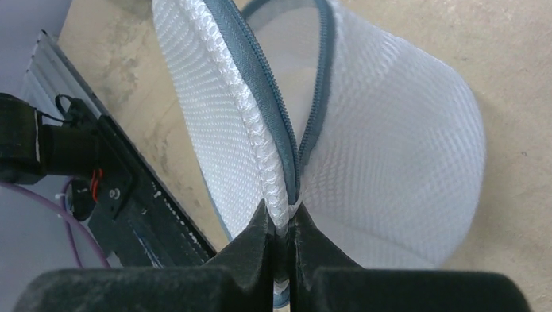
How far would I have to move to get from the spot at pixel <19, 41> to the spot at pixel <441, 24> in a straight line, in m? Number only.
0.661

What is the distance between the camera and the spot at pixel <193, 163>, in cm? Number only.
37.0

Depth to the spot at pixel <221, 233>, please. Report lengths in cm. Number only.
33.9

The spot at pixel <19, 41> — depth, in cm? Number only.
59.6

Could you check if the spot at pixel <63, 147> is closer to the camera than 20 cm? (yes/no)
no

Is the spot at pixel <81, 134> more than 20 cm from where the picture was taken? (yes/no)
yes

